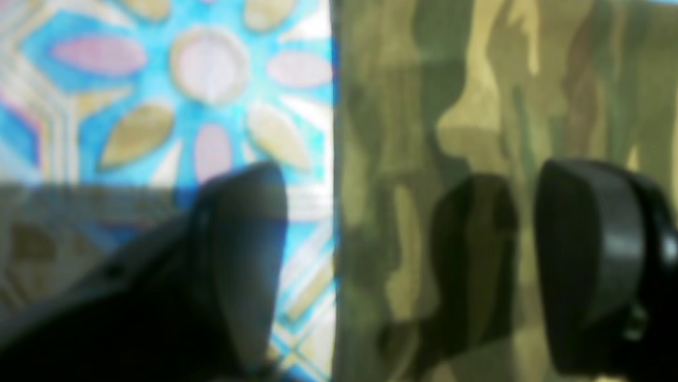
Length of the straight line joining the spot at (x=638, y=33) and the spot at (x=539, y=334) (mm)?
96 millimeters.
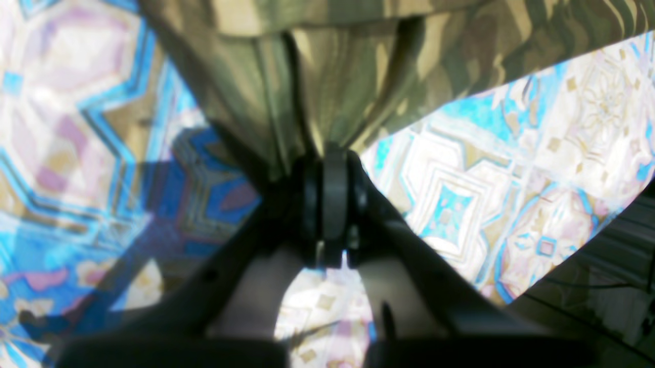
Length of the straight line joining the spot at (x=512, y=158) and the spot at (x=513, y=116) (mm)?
26 millimeters.
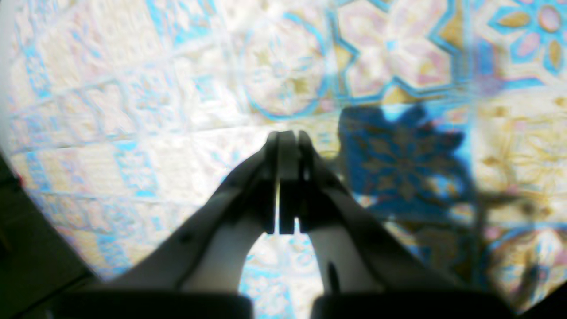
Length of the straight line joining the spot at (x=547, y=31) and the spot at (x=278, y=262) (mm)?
289 millimeters.
